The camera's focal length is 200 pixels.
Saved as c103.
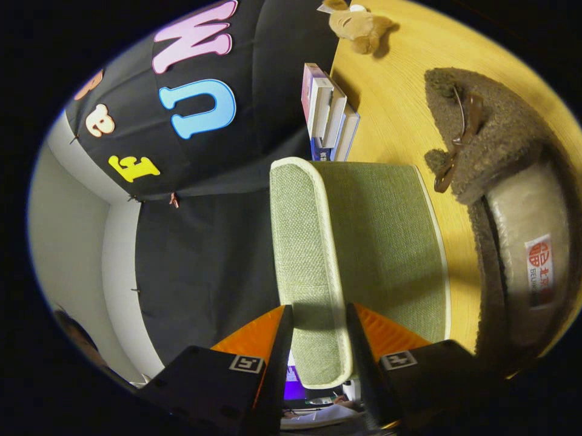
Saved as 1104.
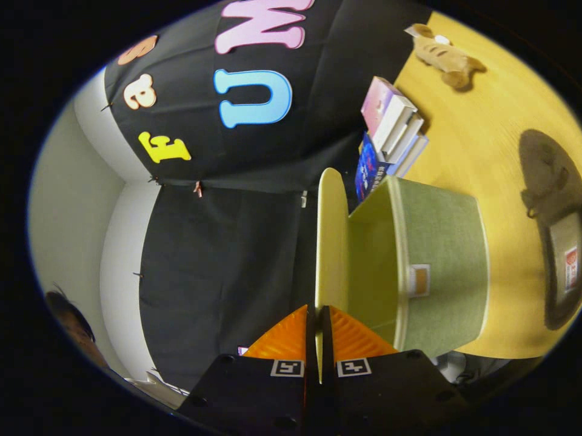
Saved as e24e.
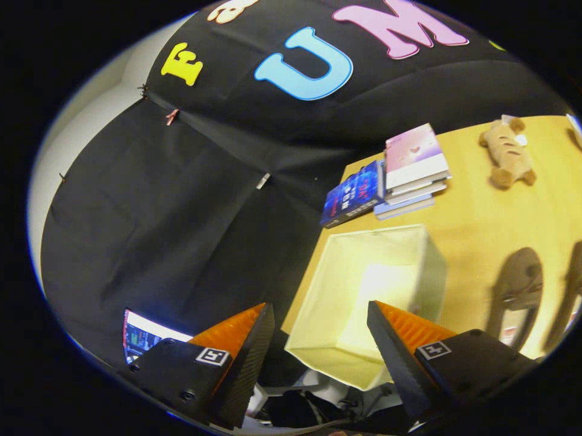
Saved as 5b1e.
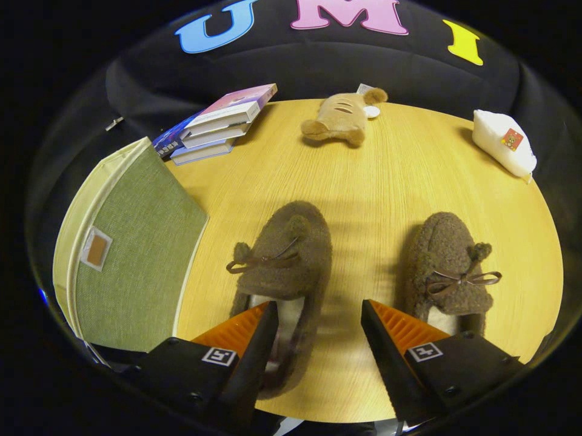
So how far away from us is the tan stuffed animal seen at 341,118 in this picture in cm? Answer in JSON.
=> {"answer_cm": 31}
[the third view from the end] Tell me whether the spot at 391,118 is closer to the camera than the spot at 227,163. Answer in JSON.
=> {"answer": true}
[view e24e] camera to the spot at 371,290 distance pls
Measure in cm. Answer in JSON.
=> {"answer_cm": 39}
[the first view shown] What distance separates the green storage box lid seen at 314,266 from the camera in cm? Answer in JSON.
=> {"answer_cm": 14}
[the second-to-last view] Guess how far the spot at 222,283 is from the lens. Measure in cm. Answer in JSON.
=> {"answer_cm": 85}
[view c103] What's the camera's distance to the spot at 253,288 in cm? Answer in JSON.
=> {"answer_cm": 100}
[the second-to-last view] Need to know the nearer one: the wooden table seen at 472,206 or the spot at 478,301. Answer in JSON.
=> {"answer": "spot at 478,301"}
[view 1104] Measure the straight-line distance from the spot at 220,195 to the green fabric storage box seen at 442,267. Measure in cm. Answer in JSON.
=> {"answer_cm": 127}
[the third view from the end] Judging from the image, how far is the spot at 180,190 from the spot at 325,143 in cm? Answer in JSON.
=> {"answer_cm": 105}
